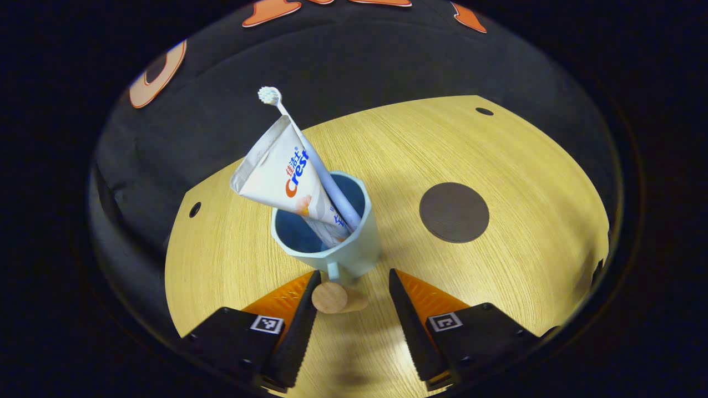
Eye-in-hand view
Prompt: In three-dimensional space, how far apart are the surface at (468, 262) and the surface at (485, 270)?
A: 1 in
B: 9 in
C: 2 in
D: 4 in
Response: A

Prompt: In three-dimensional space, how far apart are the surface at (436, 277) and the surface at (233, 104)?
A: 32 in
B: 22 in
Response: B

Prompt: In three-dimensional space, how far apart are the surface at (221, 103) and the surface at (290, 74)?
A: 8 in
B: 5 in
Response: A

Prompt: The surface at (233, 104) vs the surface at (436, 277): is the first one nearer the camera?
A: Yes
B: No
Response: B

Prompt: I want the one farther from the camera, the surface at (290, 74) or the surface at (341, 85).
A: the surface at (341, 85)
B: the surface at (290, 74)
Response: A

